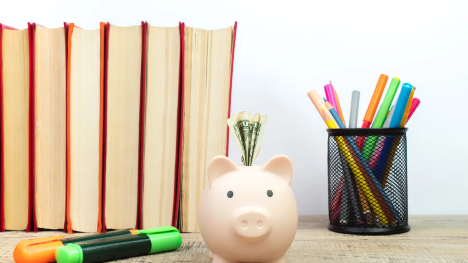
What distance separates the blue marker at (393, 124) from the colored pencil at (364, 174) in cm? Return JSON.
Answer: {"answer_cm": 5.6}
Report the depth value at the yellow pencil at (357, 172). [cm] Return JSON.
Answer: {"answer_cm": 68.2}
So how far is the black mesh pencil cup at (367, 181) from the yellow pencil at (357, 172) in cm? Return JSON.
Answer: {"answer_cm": 1.4}
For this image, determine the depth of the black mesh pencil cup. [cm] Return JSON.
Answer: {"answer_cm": 68.0}
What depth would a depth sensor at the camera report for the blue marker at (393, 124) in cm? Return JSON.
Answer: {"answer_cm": 68.5}
